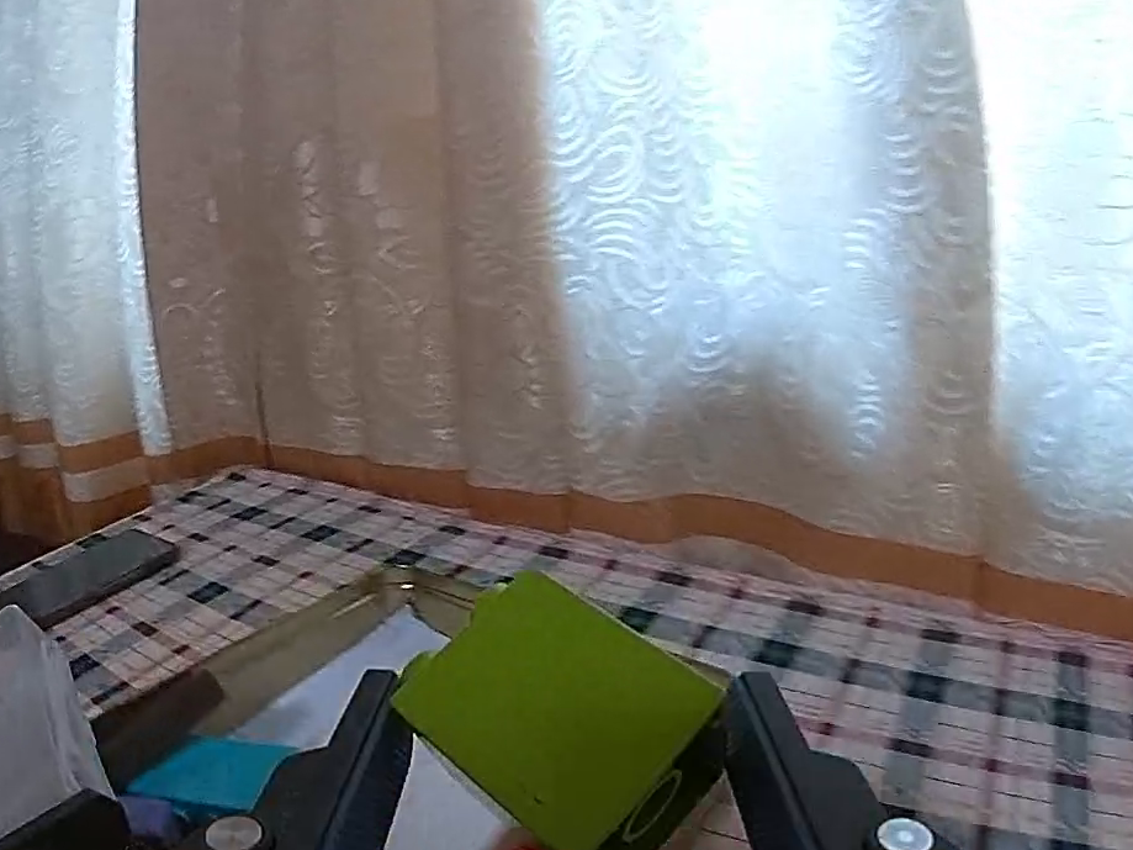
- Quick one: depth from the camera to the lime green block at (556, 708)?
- 10.0 centimeters
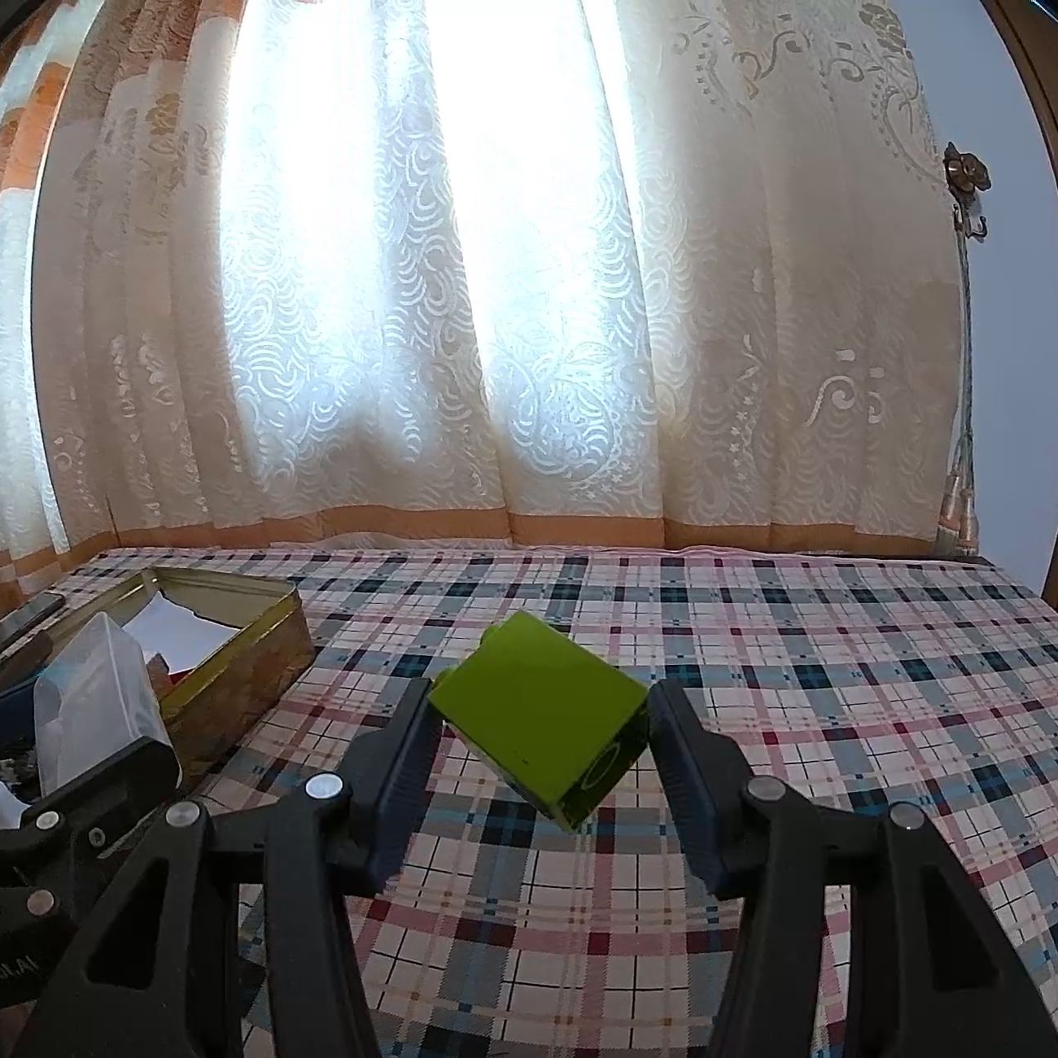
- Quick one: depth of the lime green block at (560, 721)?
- 9.7 centimeters
